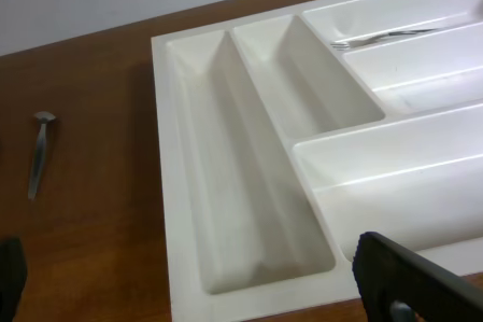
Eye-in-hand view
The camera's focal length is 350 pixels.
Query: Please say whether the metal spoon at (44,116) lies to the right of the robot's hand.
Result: no
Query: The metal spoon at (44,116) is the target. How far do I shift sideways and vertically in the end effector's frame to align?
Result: left by 18.2 cm, down by 10.2 cm
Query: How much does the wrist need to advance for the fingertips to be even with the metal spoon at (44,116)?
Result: approx. 31.8 cm
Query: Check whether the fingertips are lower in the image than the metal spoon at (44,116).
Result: yes
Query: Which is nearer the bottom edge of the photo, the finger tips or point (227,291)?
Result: point (227,291)
